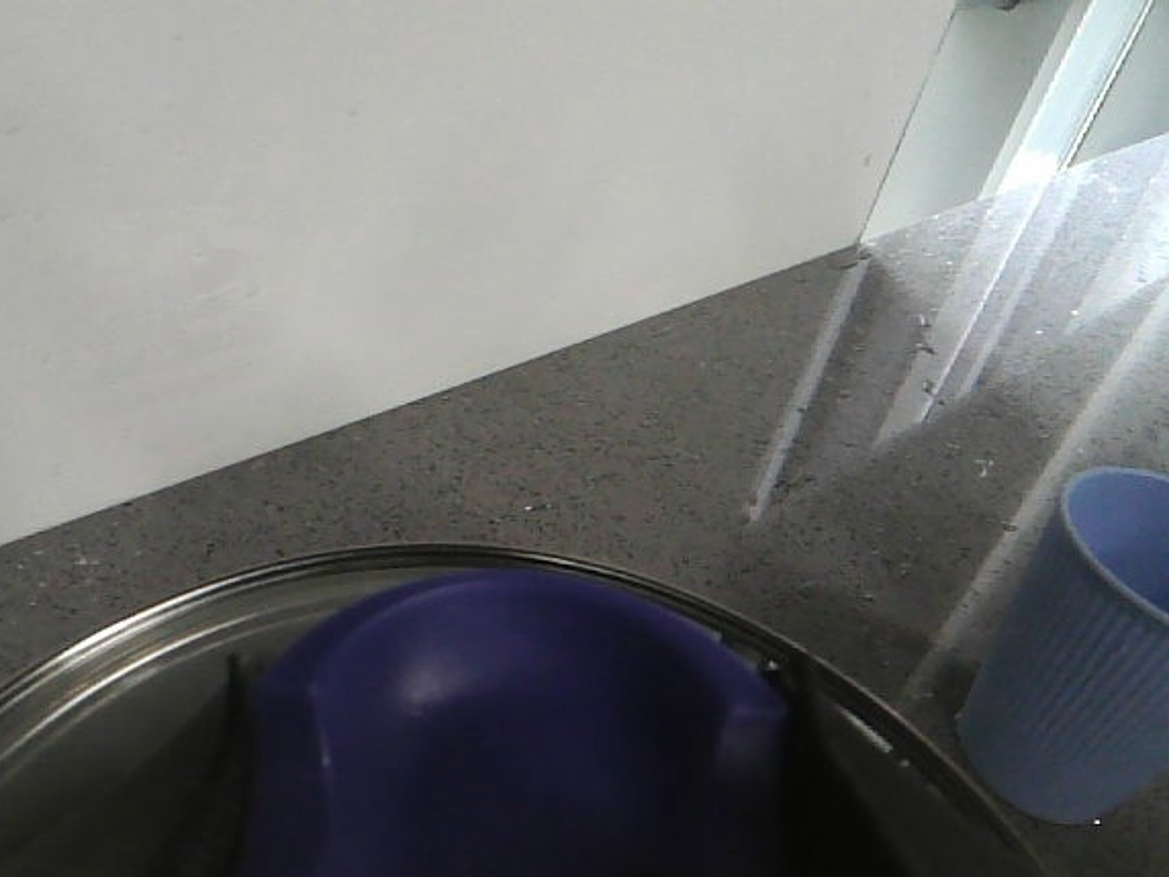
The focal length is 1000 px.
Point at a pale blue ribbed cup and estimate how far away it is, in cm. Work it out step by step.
Location: (1071, 716)
Opposite edges: (1070, 483), (1070, 822)
Apparent span = 822 - 483 = 339 px
True span ~ 11.7 cm
Depth = focal length * true span / apparent span = 1000 * 11.7 / 339 = 34.5 cm
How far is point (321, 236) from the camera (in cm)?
37.7
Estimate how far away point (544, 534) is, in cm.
41.3
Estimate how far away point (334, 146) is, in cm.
35.8
